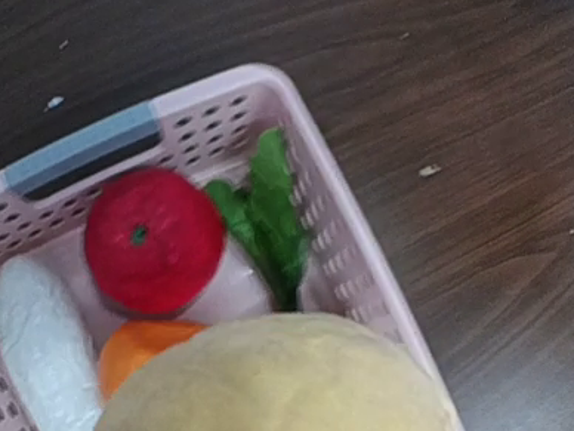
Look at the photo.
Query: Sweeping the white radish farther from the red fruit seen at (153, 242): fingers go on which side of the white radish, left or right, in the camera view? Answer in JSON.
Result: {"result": "right"}
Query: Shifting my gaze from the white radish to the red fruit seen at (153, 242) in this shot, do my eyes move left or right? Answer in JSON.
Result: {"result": "right"}
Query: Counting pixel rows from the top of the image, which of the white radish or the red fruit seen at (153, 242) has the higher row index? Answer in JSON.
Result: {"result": "the white radish"}
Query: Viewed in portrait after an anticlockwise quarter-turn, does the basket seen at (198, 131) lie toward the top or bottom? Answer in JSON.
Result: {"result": "bottom"}
